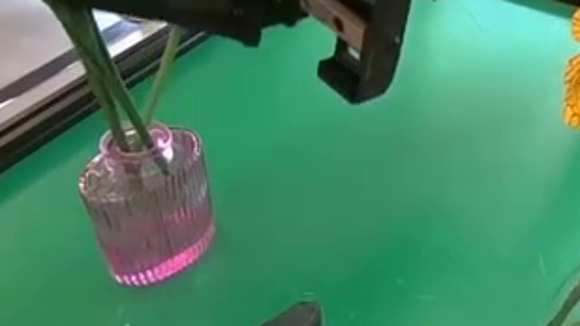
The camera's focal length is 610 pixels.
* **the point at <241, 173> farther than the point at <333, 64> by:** 17 centimeters
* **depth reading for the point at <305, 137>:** 46 centimeters
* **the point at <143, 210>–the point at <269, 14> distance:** 13 centimeters
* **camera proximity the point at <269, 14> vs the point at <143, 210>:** the point at <269, 14>
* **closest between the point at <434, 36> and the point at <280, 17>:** the point at <280, 17>
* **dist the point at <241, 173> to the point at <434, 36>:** 26 centimeters
